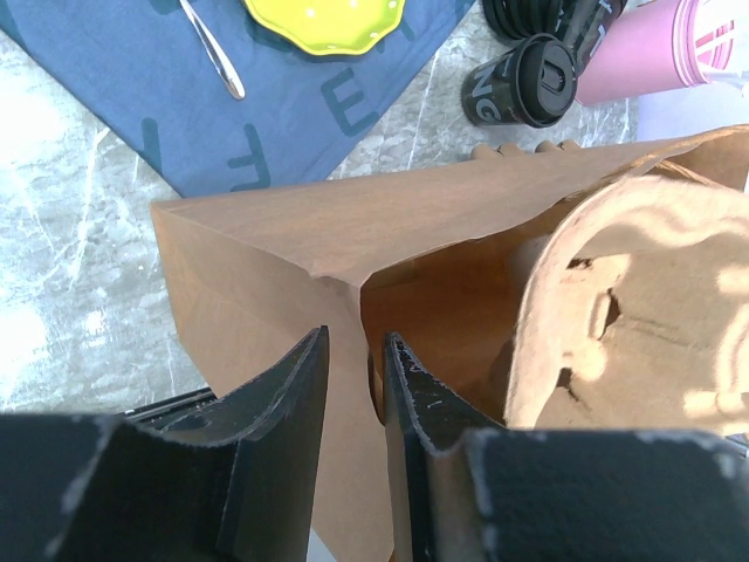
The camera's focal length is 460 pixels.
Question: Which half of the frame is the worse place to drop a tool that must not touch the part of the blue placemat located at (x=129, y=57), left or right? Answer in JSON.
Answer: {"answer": "left"}

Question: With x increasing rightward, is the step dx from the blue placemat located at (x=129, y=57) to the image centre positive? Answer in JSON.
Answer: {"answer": "yes"}

